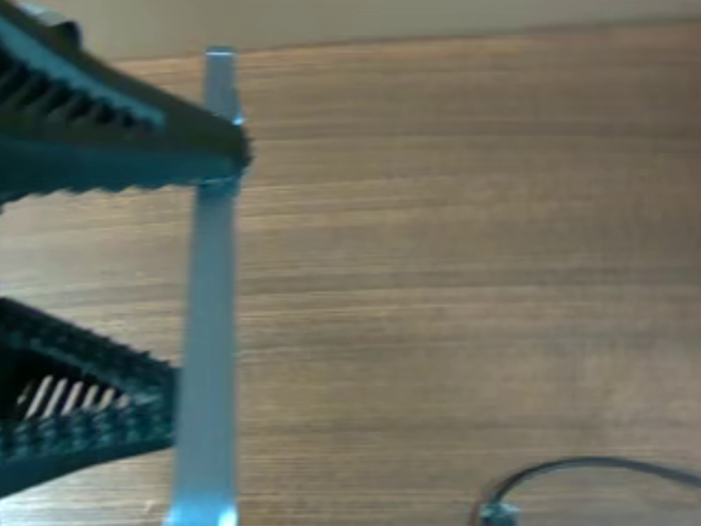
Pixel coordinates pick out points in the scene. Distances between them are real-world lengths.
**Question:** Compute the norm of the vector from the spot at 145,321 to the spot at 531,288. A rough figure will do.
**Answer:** 0.27 m

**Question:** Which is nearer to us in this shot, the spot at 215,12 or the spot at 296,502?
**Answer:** the spot at 296,502

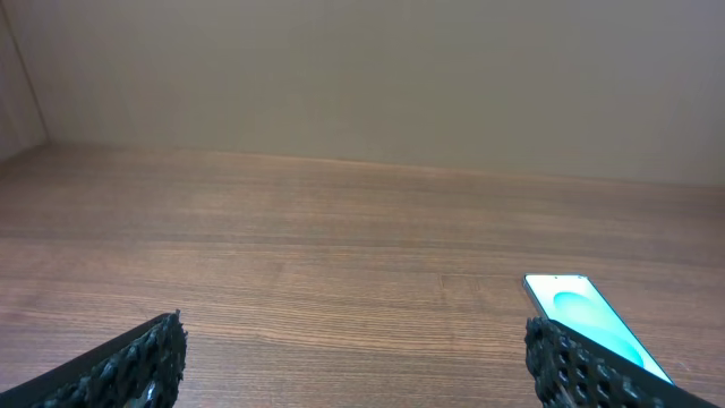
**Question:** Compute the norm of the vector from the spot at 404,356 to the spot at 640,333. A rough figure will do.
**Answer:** 0.22 m

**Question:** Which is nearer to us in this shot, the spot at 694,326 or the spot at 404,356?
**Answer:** the spot at 404,356

